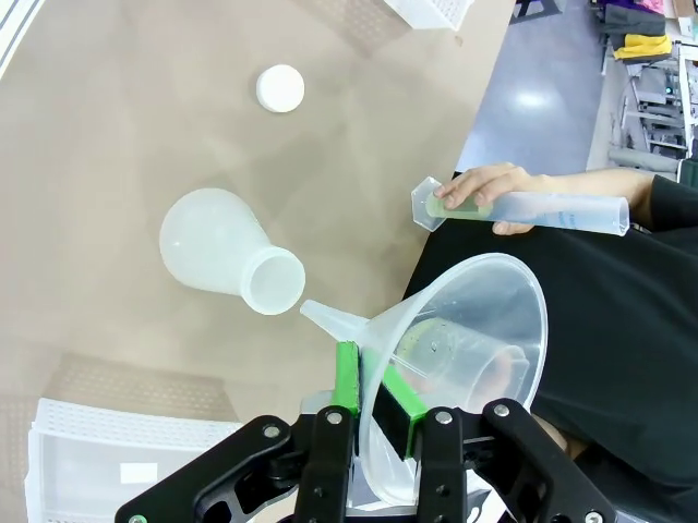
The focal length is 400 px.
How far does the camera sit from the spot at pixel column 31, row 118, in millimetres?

252 mm

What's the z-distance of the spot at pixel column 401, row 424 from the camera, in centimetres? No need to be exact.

11 cm

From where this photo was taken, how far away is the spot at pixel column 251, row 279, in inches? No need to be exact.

10 in

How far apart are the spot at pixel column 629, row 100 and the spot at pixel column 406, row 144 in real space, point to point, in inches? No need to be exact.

214 in

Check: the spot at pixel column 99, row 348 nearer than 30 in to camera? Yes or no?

yes

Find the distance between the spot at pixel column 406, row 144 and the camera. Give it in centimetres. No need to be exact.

53 cm

